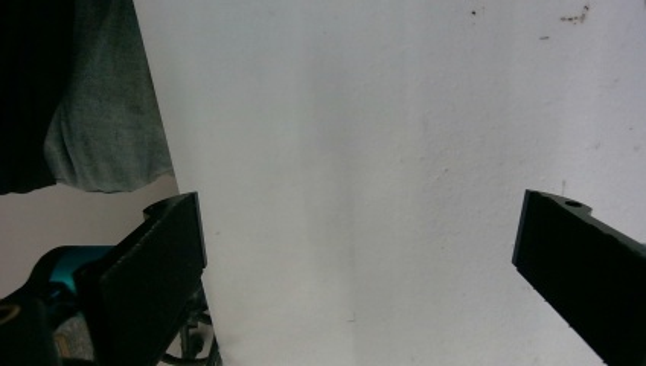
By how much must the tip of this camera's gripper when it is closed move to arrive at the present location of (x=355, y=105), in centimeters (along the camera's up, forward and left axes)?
(5.2, 8.6, -1.1)

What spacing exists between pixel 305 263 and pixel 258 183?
0.063 metres

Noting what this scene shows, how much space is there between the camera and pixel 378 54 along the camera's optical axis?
0.189 meters

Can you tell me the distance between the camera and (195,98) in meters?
0.204

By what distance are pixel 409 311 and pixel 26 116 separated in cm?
35.2

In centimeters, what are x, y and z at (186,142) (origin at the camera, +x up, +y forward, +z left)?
(2.6, 21.2, 8.7)

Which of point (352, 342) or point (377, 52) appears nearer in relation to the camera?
point (377, 52)

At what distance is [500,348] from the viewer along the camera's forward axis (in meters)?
0.234

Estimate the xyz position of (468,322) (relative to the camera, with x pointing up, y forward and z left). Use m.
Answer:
(-0.098, 0.230, -0.102)

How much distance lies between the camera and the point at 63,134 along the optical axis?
31.2cm

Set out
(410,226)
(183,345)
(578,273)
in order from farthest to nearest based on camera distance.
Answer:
(183,345), (410,226), (578,273)

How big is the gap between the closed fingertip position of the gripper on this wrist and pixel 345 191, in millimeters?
100

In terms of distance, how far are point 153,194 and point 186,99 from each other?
0.967m

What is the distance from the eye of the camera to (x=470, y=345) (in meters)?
0.235

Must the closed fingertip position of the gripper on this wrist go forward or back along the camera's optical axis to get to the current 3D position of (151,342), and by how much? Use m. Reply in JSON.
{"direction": "back", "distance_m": 0.041}

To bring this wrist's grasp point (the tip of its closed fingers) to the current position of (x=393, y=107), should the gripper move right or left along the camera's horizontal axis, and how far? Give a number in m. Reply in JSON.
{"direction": "right", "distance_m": 0.033}

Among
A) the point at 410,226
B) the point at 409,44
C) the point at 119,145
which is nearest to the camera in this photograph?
the point at 409,44

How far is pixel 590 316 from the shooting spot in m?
0.073

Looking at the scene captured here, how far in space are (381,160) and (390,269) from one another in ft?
0.246

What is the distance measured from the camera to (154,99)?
0.292 m

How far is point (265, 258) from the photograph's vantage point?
0.229m

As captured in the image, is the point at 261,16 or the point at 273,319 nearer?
the point at 261,16

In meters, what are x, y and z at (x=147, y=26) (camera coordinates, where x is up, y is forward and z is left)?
(0.092, 0.194, 0.104)

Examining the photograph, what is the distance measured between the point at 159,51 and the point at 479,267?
0.244 m

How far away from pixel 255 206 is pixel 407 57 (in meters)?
0.131

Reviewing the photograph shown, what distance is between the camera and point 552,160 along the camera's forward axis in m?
0.198

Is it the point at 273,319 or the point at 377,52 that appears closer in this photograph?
the point at 377,52
